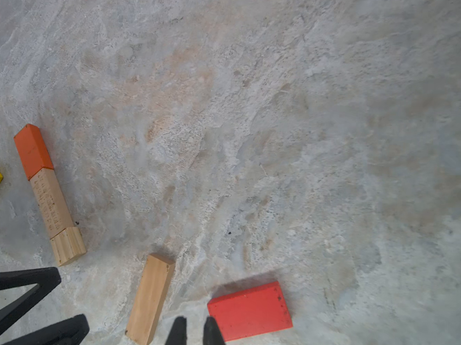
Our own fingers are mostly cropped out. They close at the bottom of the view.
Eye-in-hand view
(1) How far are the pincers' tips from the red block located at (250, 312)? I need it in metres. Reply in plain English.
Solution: Estimated at 0.104 metres.
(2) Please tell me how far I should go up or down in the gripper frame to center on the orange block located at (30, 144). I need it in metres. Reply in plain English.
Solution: 0.016 metres up.
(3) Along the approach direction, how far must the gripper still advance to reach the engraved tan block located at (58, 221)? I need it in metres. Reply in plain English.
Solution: Still 0.154 metres.
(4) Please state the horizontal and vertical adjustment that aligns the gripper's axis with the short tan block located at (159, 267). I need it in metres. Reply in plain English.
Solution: You'd move 0.035 metres left and 0.062 metres down.
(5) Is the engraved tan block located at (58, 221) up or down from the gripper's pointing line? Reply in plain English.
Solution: The gripper should go down.
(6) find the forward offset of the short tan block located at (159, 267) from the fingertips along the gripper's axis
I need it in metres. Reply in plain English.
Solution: Close to 0.102 metres.
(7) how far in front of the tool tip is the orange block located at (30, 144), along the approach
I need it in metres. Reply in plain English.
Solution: The orange block located at (30, 144): 0.212 metres.
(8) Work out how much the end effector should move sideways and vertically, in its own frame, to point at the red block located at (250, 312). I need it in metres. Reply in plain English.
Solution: Move the gripper 0.041 metres right and 0.070 metres down.
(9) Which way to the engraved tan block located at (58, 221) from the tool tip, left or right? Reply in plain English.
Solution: That's left.
